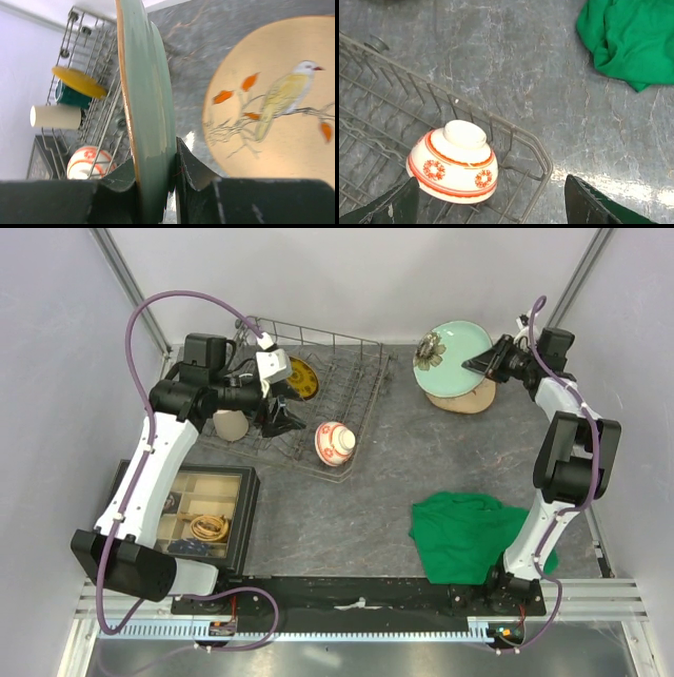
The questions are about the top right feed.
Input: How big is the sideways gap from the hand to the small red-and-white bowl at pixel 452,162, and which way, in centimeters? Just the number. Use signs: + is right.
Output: -4.4
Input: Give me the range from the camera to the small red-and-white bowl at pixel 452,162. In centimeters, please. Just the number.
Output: 35.7
